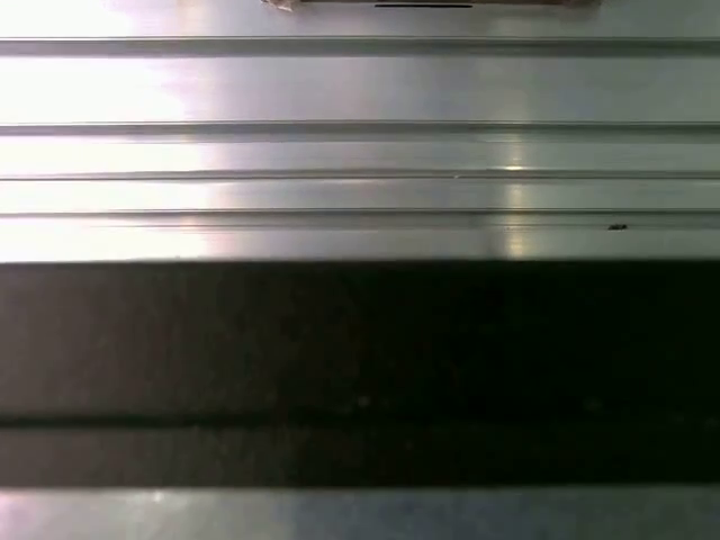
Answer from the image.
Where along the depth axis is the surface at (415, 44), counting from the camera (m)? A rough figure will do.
0.20 metres
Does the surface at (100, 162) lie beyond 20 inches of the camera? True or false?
false
